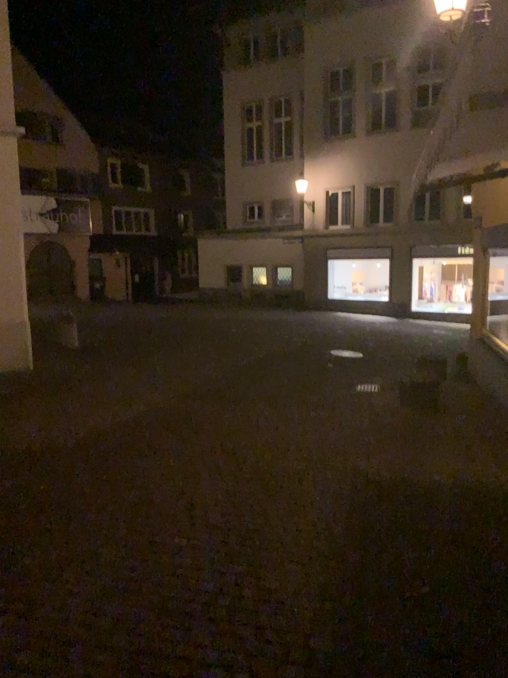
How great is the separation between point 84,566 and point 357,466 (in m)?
2.52

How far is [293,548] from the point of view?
3359 mm

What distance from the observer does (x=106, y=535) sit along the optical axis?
132 inches

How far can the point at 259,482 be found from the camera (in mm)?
4367

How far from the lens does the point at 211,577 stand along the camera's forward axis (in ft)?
9.70

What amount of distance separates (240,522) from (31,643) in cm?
158

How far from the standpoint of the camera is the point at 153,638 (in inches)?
95.6

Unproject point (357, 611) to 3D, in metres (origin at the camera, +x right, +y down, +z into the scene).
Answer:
(0.50, 1.35, 2.73)

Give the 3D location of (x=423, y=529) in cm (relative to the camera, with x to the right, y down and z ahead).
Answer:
(111, 129, 368)

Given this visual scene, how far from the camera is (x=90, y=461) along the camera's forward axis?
464 cm

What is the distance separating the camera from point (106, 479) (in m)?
4.26

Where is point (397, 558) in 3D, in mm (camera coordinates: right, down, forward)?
(839, 1323, 3287)

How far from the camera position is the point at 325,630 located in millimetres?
2572

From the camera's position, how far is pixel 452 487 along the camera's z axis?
4.36 metres
